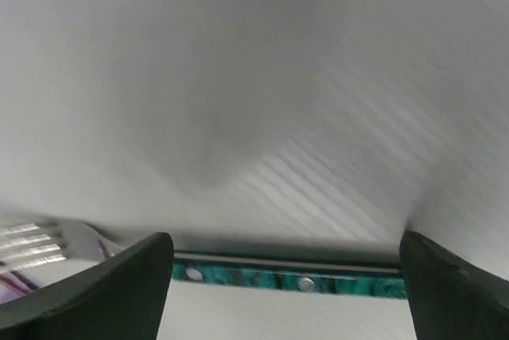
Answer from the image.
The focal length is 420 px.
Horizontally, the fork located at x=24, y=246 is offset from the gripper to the left.
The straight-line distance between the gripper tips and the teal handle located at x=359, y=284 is 3.5cm.
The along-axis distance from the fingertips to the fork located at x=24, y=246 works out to 2.8cm.
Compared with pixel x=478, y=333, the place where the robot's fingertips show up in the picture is higher.
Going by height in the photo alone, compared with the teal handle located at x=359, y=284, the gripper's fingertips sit higher.
